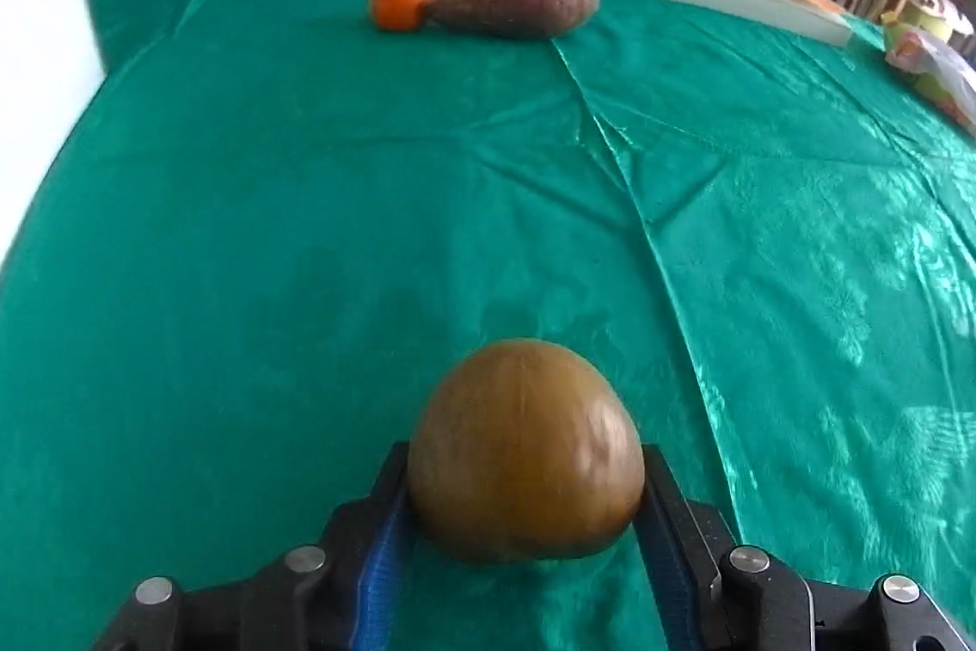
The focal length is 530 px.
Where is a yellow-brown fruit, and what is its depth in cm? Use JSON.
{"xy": [527, 459], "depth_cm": 9.1}
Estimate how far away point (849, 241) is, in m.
0.217
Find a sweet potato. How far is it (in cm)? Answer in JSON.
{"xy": [531, 2], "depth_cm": 23.4}
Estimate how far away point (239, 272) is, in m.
0.152
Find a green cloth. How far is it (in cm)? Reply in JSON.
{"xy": [293, 207], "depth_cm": 17.0}
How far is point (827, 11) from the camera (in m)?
0.368
